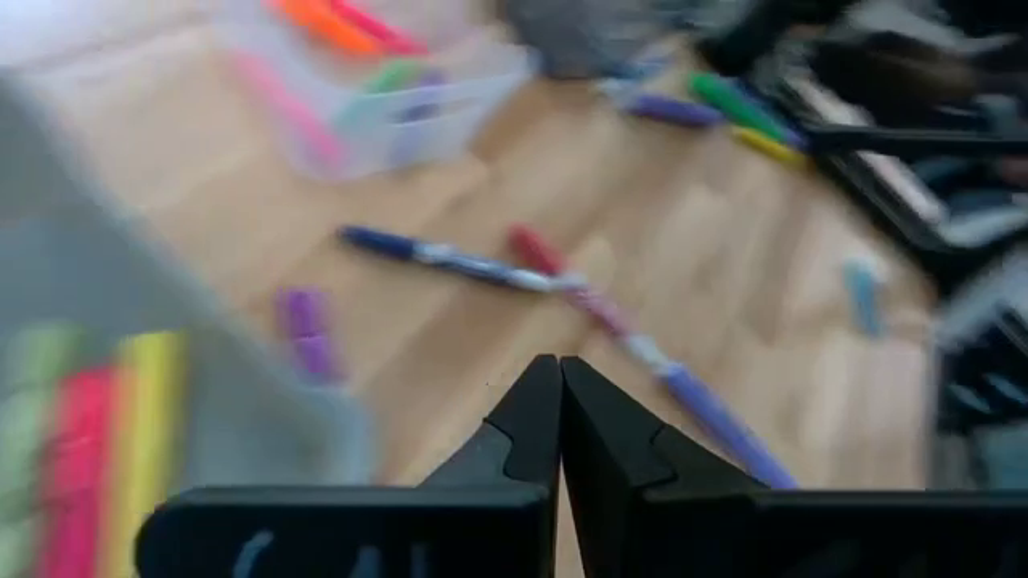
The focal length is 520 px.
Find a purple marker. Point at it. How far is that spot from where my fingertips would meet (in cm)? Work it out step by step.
Where the fingertips would meet: at (565, 384), depth ≈ 11.0 cm
Purple marker: at (301, 302), depth ≈ 26.6 cm
Ahead = object depth - fingertip depth = 26.6 - 11.0 = 15.6 cm
Right of the fingertips ≈ -12.1 cm
Down from the fingertips ≈ -1.5 cm
Straight-line distance = sqrt(ahead^2 + right^2 + down^2) = sqrt(15.6^2 + (-12.1)^2 + (-1.5)^2) = 19.8 cm
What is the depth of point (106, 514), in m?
0.186
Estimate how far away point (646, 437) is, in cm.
7.1
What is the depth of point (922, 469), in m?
0.455
